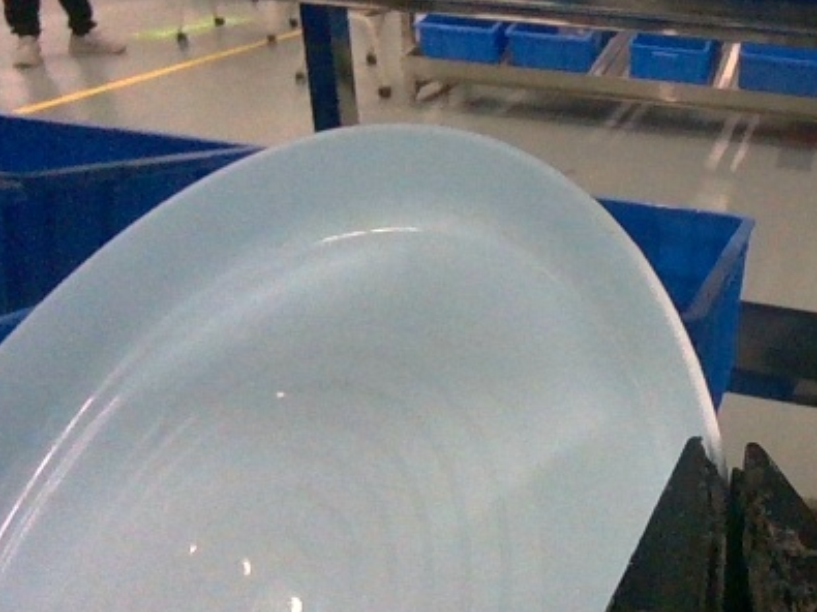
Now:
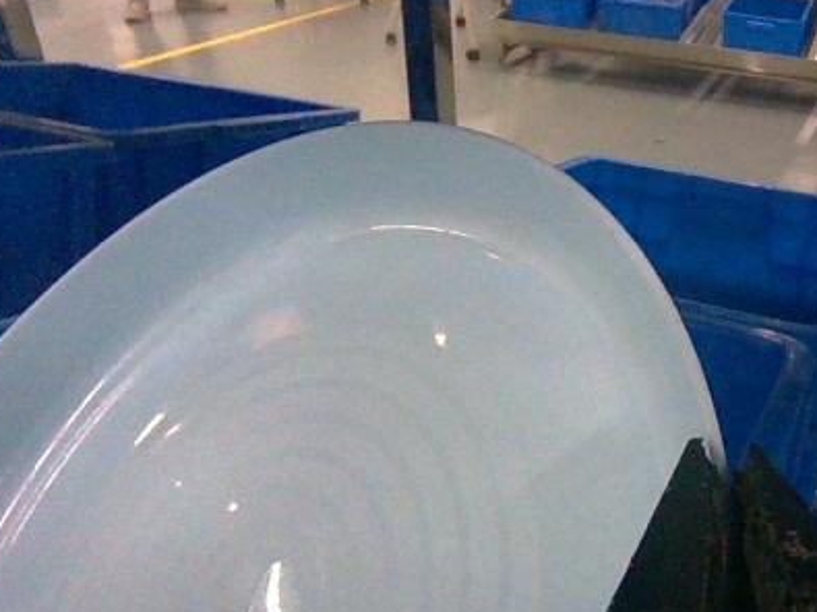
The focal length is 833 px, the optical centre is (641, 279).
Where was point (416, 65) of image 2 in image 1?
[322, 104]
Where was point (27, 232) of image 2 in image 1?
out of view
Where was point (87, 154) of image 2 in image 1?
out of view
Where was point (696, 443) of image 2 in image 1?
on the gripper
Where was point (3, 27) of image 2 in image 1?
out of view
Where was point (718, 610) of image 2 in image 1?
on the gripper
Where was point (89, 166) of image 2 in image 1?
out of view
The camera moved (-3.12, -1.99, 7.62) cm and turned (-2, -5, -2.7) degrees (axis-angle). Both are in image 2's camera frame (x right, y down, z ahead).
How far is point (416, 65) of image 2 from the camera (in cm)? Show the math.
In image 1: (322, 104)
Lens distortion: small
Corrected for the turn = (322, 104) rotated by (2, 5, 2.7) degrees = (410, 66)
Parallax in x = 410 − 416 = -6 px, too small to triangulate
Depth ≈ 94.1 cm
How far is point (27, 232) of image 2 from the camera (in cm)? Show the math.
In image 1: out of view, so can't triangulate
Depth ≈ 67.8 cm
